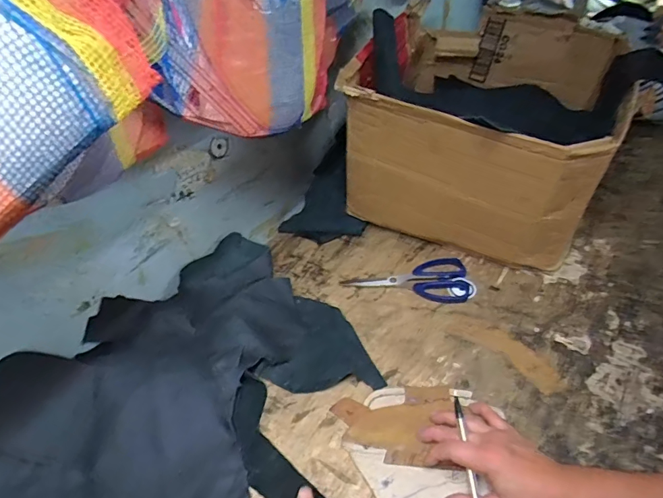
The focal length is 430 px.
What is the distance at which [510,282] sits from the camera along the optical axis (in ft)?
2.030

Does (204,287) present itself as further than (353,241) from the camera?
No

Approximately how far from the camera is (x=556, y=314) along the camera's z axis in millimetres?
568

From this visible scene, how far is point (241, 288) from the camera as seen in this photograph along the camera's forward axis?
0.593 metres

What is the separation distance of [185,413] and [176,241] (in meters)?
0.231

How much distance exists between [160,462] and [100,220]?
0.911ft

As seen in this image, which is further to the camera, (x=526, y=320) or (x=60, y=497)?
(x=526, y=320)

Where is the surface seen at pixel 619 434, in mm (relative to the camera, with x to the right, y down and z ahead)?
(306, 197, 440)

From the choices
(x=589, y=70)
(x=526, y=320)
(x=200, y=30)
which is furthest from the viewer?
(x=589, y=70)

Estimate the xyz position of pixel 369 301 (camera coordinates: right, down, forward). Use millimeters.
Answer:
(56, 76, 620)

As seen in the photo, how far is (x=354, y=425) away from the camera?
0.474m

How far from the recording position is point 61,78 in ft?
0.687

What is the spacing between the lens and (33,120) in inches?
8.27

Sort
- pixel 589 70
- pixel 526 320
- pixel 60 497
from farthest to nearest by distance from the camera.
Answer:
pixel 589 70
pixel 526 320
pixel 60 497

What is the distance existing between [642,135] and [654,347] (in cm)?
53.5

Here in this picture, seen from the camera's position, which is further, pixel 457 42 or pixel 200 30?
pixel 457 42

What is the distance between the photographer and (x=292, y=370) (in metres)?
0.539

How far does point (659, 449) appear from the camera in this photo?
425mm

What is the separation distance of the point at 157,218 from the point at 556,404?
0.536 metres

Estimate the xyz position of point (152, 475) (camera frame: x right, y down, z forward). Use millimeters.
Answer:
(-190, 242, 455)

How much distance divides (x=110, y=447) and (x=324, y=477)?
0.789ft

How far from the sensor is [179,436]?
478 millimetres

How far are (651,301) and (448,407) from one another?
333mm
